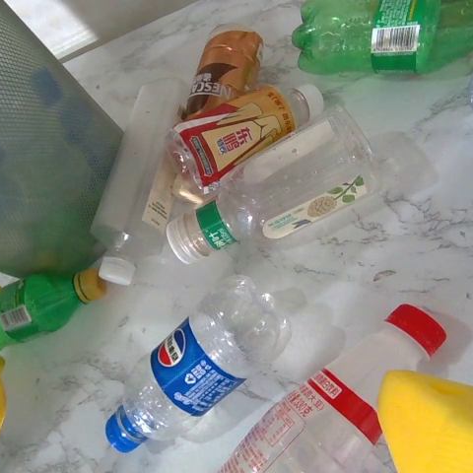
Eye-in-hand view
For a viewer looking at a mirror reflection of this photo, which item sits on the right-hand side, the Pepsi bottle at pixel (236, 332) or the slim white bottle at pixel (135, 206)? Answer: the slim white bottle
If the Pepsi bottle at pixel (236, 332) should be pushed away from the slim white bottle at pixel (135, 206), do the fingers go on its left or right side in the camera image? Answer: left
